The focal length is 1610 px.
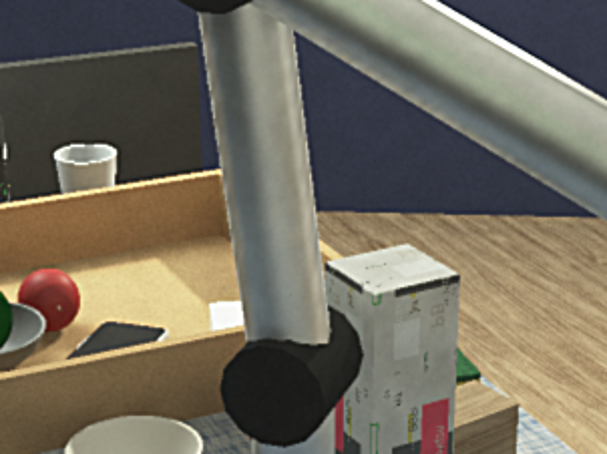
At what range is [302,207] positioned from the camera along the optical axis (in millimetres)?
1043

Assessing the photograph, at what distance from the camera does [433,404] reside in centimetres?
119.7

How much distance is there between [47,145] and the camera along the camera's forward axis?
6.768ft

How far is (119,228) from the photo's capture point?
174.3 cm

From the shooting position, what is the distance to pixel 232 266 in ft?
5.62

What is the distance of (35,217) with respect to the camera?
169.6 centimetres

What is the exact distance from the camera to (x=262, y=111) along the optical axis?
39.90 inches

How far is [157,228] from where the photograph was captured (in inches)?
69.42
